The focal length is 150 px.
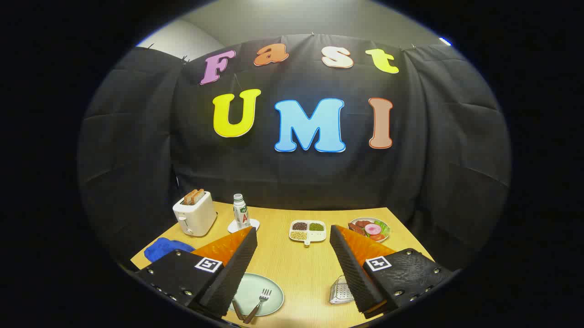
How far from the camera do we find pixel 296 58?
0.42 m

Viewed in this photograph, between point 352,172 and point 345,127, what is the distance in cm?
19.6

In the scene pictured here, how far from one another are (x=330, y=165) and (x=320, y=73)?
0.41 meters

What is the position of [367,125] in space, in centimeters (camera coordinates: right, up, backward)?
(26.4, 17.5, -48.0)

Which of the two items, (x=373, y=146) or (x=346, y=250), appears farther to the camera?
(x=373, y=146)

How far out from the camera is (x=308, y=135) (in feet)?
1.69

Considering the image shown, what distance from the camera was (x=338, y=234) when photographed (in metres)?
0.12

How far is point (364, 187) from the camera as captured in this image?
54.8 centimetres

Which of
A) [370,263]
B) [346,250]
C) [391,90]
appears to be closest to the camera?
[370,263]

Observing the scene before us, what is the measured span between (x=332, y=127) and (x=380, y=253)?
0.49m

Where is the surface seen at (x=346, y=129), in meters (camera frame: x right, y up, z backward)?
(0.181, 0.155, -0.499)

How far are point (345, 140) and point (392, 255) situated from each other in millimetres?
492

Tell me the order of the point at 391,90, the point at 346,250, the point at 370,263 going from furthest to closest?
the point at 391,90 → the point at 346,250 → the point at 370,263

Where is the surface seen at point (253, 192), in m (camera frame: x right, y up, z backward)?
(-0.179, -0.129, -0.588)

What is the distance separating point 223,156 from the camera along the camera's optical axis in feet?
1.85

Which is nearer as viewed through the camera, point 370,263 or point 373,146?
point 370,263

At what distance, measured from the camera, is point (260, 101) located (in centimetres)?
49.5

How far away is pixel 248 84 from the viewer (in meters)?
0.48

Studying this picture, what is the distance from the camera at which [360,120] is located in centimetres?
47.9

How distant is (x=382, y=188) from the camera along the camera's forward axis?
1.781 ft

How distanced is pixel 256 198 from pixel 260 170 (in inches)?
5.59

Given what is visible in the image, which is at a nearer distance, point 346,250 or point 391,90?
point 346,250

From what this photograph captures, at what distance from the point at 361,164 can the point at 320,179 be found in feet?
0.56
